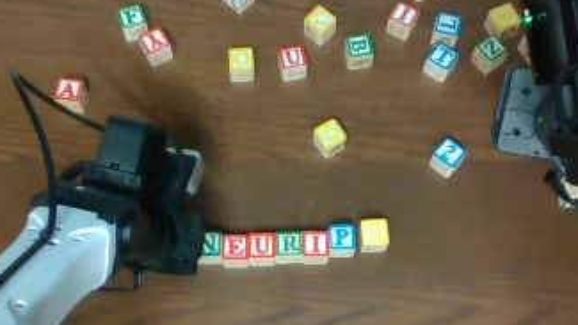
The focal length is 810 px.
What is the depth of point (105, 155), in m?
0.70
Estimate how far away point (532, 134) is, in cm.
62.4
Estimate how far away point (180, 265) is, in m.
0.80
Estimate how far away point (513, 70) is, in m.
0.64
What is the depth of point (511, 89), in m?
0.62
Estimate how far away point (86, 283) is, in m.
0.59
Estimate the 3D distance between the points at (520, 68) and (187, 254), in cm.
36.3
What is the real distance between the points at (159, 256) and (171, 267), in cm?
2.7
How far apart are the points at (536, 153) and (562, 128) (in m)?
0.14
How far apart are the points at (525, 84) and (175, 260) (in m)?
0.37
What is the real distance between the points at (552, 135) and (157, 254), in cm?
39.6
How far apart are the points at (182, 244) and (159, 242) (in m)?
0.04
